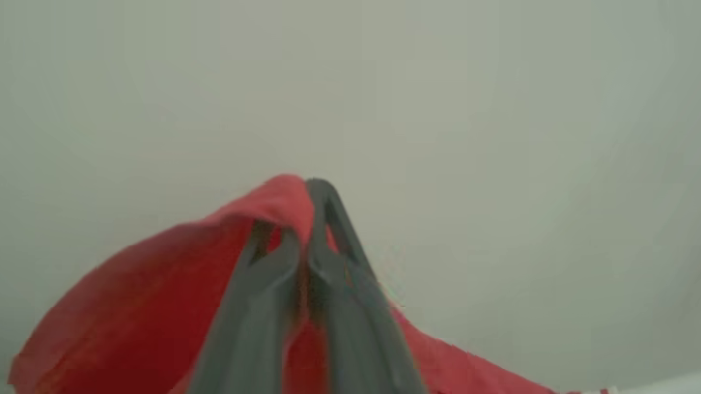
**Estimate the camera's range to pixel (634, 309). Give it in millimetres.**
Looks like 855 mm.

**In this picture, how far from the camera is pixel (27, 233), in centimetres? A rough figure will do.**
Estimated at 33 cm.

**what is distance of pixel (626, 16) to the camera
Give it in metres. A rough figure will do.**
Estimated at 0.52 m.

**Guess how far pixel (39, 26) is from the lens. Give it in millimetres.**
That's 274 mm.

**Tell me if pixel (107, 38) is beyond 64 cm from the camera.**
No.

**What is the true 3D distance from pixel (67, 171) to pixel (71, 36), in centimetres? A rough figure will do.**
Somewhere around 10 cm.

